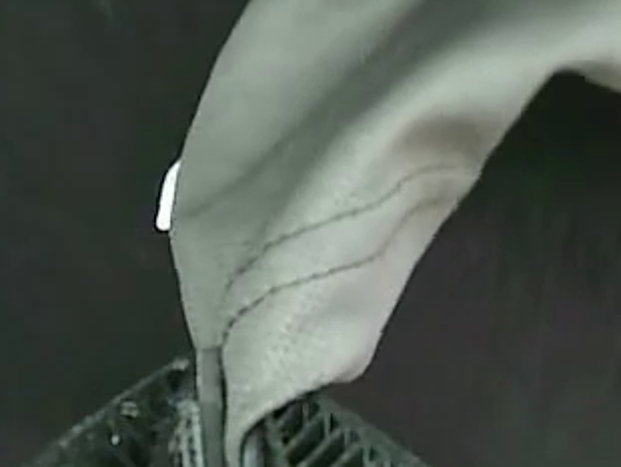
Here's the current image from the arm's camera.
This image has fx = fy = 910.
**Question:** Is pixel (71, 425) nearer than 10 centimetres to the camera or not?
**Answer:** Nope.

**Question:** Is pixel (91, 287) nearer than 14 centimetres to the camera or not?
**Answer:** Nope.

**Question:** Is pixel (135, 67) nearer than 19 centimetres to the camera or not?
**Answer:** Nope.

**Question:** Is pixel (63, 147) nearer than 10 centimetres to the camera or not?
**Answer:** Nope.

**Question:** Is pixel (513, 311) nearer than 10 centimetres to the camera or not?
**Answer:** Nope.

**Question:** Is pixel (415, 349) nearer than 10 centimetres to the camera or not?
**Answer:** Nope.

